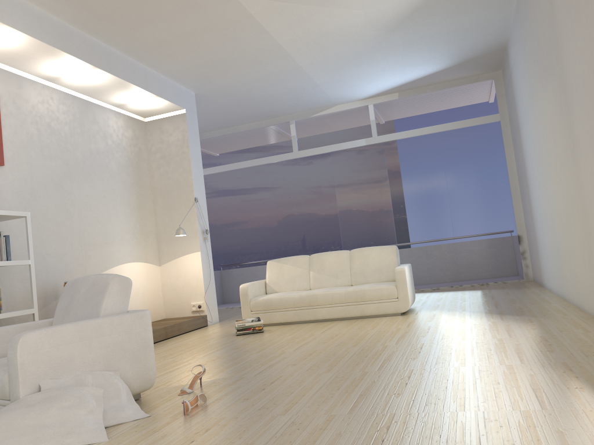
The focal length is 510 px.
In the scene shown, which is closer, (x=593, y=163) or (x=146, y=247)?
(x=593, y=163)

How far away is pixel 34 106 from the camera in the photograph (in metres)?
5.82

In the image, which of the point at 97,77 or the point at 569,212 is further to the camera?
the point at 97,77

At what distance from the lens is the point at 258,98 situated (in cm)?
867

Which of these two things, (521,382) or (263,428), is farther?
(521,382)

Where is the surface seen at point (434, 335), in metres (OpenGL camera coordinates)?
(1.19, -0.99, -4.47)

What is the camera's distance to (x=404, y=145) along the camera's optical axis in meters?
9.25

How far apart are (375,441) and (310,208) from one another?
13181mm

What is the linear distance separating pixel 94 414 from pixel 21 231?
3.37 m

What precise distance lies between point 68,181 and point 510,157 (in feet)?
22.4

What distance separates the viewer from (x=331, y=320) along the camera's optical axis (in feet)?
20.8

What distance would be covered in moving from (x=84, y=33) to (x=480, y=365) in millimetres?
5265

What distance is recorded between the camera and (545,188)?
6.01m

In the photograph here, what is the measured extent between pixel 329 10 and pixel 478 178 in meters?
4.37

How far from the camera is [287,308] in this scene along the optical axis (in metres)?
6.50

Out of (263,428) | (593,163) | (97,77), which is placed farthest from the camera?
(97,77)

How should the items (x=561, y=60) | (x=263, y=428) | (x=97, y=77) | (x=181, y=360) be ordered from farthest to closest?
(x=97, y=77)
(x=181, y=360)
(x=561, y=60)
(x=263, y=428)

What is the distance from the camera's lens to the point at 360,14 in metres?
6.08

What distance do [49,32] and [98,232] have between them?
8.09 feet

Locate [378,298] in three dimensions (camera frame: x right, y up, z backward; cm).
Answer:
(97, -91, -613)

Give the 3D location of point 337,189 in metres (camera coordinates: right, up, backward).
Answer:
(0.75, 0.61, -9.61)

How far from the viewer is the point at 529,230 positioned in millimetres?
7999

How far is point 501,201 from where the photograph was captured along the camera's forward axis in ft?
28.6
